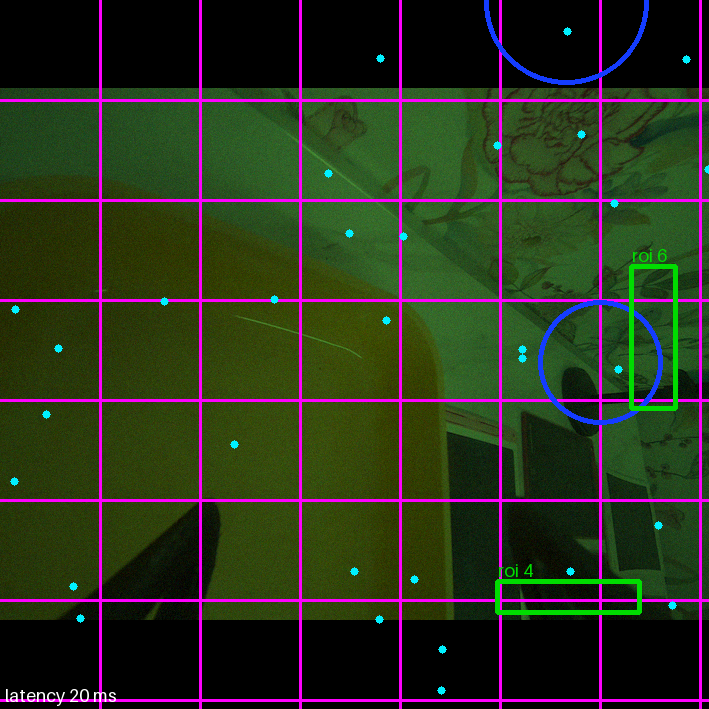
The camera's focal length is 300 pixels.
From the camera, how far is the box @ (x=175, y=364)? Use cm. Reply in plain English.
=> The camera is 18.8 cm from the box @ (x=175, y=364).
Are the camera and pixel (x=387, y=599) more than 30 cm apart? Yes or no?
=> No.
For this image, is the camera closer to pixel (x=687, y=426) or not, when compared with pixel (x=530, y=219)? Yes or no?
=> No.
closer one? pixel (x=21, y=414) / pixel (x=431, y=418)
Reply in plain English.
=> Pixel (x=21, y=414) is closer.
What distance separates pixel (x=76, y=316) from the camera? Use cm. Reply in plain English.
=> Pixel (x=76, y=316) sits about 16.8 cm away.
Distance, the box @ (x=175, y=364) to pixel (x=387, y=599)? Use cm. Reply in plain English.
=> roughly 20.8 cm
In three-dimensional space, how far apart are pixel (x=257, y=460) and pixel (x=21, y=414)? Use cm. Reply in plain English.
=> Around 11.5 cm, point to point.
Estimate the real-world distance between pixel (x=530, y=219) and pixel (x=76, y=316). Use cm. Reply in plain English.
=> Looks like 44.0 cm.
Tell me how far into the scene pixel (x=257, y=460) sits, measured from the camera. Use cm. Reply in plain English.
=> Pixel (x=257, y=460) sits about 20.3 cm away.
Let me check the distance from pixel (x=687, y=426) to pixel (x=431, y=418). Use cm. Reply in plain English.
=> About 85.3 cm.
